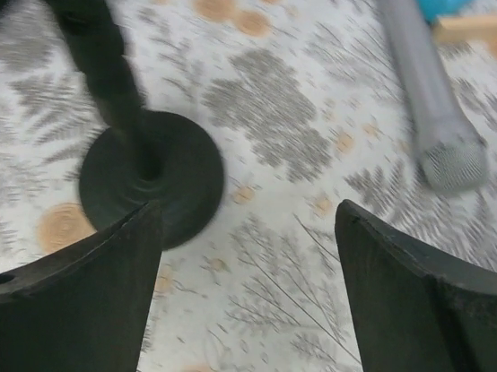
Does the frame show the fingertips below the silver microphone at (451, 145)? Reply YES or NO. YES.
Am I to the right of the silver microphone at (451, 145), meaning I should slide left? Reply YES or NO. NO
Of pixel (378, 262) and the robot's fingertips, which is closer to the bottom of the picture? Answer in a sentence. Pixel (378, 262) is nearer the bottom of the picture than the robot's fingertips.
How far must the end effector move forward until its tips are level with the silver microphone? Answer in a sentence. The remaining forward travel before the fingers are even with the silver microphone is 0.108 metres.
